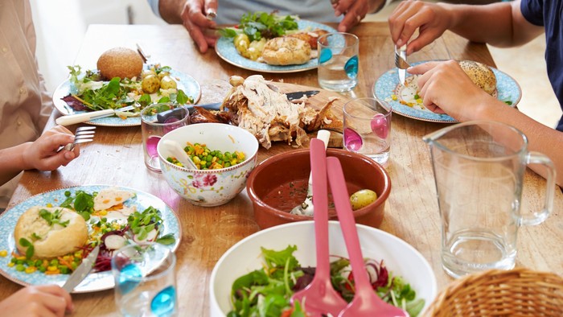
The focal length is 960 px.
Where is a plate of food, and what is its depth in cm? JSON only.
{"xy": [413, 100], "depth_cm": 176.3}
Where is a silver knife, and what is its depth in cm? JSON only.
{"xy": [217, 104], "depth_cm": 170.3}
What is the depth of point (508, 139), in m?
1.27
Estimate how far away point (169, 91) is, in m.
1.78
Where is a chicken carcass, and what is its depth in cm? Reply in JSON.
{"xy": [274, 113], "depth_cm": 161.4}
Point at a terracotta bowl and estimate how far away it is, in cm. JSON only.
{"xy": [294, 178], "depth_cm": 150.5}
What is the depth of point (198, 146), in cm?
151.7
